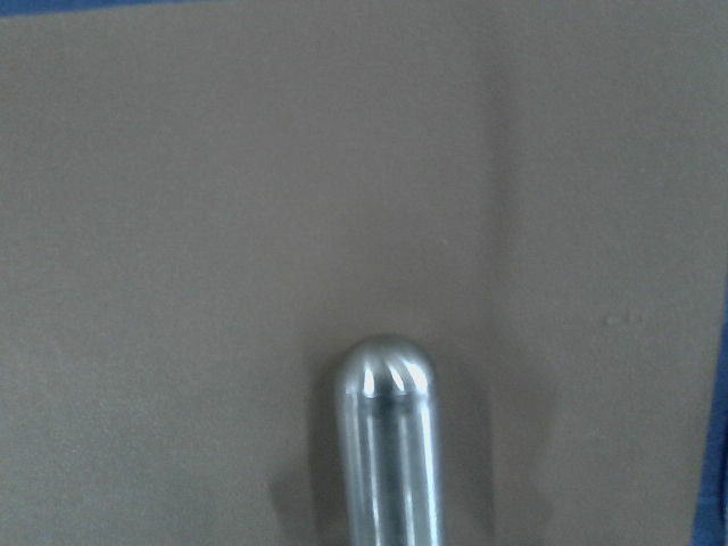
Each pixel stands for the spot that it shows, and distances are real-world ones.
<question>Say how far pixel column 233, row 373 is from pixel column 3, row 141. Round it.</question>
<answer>Roughly 8 centimetres.</answer>
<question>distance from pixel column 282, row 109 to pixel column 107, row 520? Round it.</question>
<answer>Roughly 13 centimetres.</answer>
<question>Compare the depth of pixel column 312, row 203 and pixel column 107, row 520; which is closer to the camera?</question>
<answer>Pixel column 312, row 203.</answer>
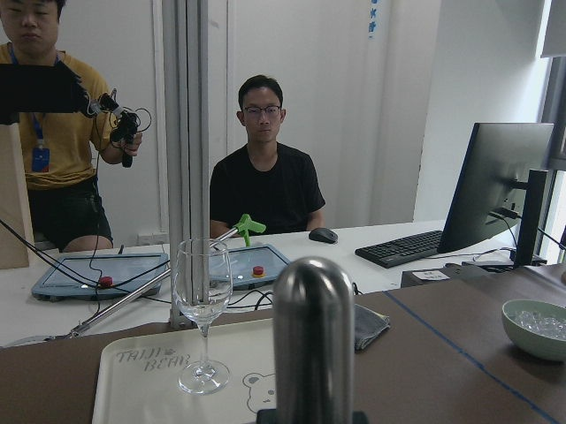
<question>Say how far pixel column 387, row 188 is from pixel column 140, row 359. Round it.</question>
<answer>Roughly 219 centimetres.</answer>
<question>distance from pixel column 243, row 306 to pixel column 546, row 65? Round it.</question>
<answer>Roughly 258 centimetres.</answer>
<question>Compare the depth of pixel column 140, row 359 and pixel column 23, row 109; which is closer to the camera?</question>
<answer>Pixel column 140, row 359.</answer>
